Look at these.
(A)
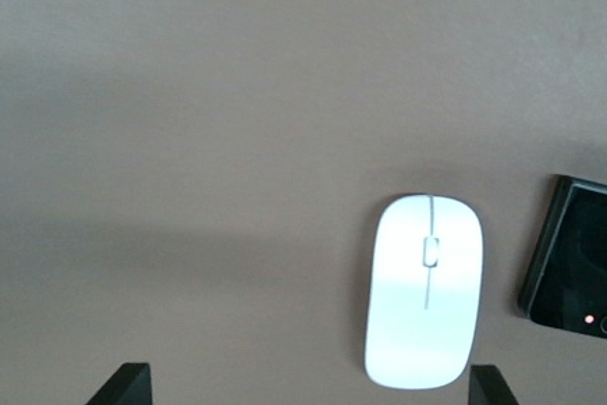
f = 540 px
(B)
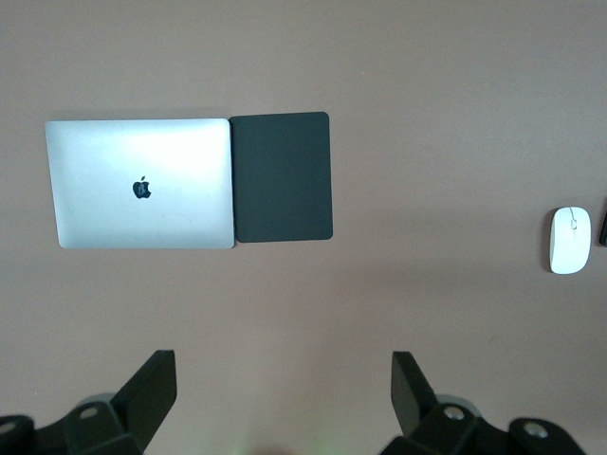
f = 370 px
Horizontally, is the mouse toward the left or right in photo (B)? right
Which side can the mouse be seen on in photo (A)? right
